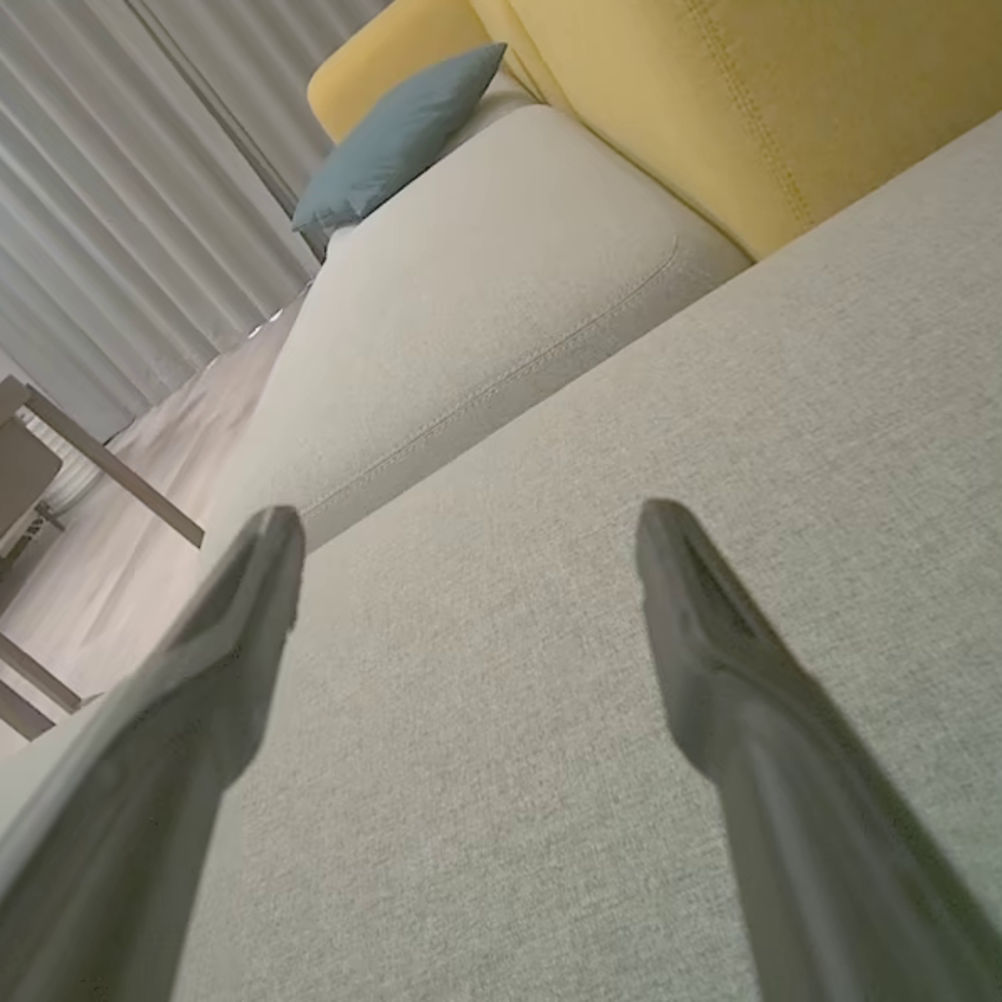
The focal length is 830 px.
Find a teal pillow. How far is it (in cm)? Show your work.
Location: (385, 150)
Endpoints: (309, 228), (493, 44)
Span in pixels = sqrt((493 - 309)^2 + (228 - 44)^2) = 260 px
Actual span: about 54.3 cm
Depth = focal length * actual span / span in pixels = 830 * 54.3 / 260 = 173.3 cm
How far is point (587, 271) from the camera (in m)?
0.659
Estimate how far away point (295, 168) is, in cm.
368.3
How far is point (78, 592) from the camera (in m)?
2.395
